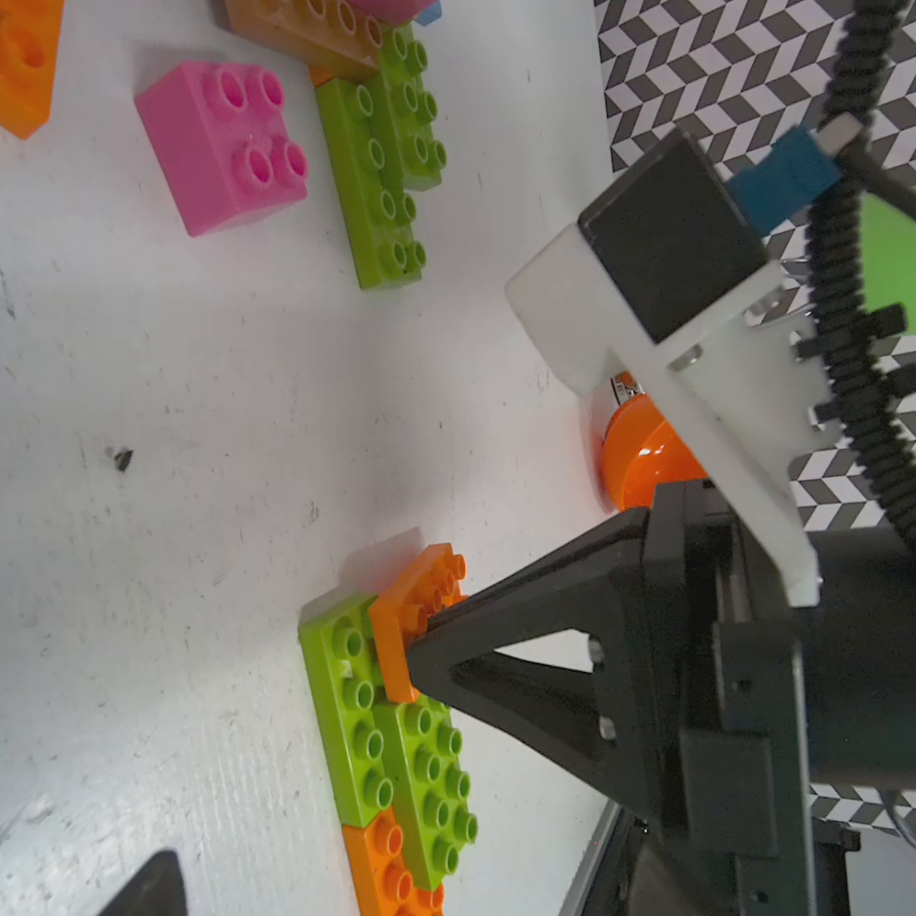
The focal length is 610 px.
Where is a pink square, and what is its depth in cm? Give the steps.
Location: (231, 157)
Endpoints: (160, 164), (283, 117)
Span in the image = √((283 - 160)² + (164 - 117)²) = 132 px
Physical span ≈ 3.6 cm
Distance = focal length · physical span / span in the image = 610 · 3.6 / 132 = 16.6 cm
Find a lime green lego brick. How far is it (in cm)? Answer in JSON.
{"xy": [378, 207], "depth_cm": 22.0}
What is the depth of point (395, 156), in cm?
22.5
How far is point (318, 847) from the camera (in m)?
0.192
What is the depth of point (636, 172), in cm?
12.4
